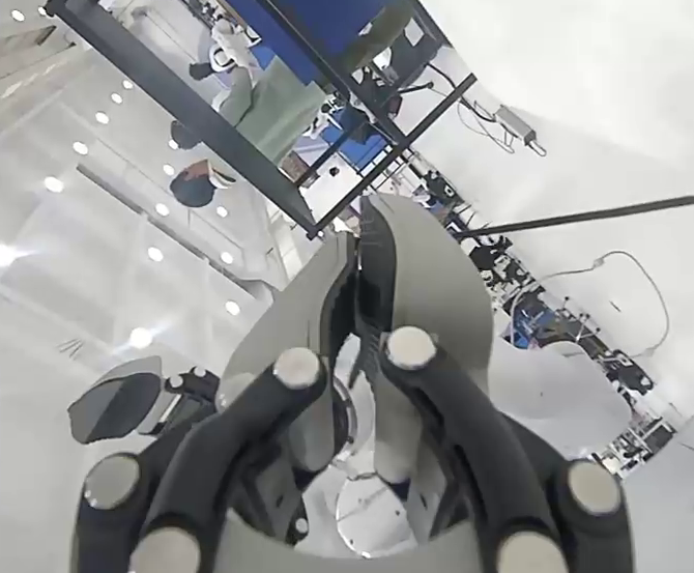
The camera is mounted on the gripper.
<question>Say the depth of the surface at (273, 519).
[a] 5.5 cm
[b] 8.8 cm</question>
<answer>b</answer>
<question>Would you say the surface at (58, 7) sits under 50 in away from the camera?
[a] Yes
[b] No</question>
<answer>a</answer>
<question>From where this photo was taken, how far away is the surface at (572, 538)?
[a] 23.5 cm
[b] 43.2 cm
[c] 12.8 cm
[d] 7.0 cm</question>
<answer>d</answer>
